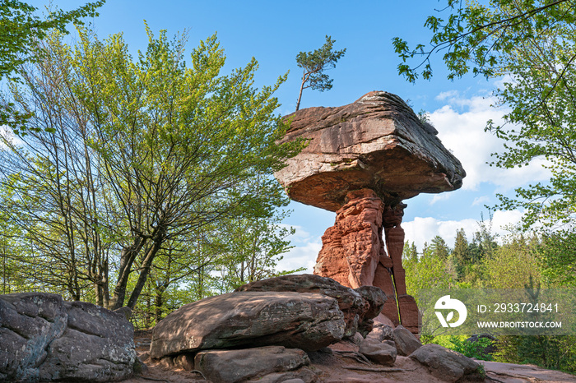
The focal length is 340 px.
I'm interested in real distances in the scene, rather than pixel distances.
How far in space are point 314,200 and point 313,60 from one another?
10074mm

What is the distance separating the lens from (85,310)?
5.40 metres

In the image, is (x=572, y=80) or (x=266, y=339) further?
(x=572, y=80)

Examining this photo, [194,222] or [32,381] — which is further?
[194,222]

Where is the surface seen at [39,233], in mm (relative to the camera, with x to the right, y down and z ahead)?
(-7421, 1239, 10102)

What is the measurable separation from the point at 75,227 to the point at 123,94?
445 cm

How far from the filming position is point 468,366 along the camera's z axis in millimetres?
7836

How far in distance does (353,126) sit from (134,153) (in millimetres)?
9708

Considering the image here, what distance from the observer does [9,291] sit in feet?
35.2

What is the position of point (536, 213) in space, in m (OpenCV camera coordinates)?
(10.56, 0.92, 14.37)

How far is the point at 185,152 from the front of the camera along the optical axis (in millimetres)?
8648

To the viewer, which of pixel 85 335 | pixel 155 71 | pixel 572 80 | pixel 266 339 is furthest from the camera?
pixel 572 80

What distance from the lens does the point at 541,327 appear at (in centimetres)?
1673

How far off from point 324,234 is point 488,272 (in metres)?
22.4

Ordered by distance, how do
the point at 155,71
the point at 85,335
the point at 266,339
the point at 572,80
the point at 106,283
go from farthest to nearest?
the point at 572,80 → the point at 106,283 → the point at 155,71 → the point at 266,339 → the point at 85,335

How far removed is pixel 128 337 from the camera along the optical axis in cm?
562

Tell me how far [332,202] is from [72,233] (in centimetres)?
1211

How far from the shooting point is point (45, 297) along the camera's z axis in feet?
15.4

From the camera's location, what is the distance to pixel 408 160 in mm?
14859

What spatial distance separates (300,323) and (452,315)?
1303 inches

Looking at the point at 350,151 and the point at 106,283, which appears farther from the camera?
the point at 350,151

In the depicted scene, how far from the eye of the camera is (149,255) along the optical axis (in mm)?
10062

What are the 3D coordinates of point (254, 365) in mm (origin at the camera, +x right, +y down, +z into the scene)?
(-526, 2745, 5344)
